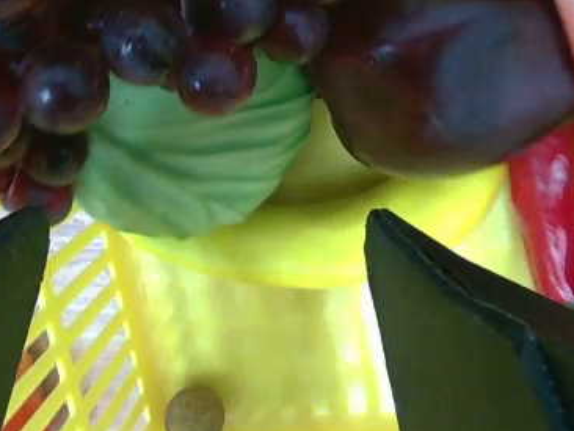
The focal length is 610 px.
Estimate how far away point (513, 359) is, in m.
0.074
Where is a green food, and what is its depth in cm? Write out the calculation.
Location: (170, 171)
Endpoints: (84, 169), (308, 132)
Size in the image = √((308 - 84)² + (169 - 132)²) = 227 px
Physical size ≈ 7.0 cm
Depth = focal length · physical size / size in the image = 610 · 7.0 / 227 = 18.8 cm
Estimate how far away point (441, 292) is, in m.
0.099
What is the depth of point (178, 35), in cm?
12.7
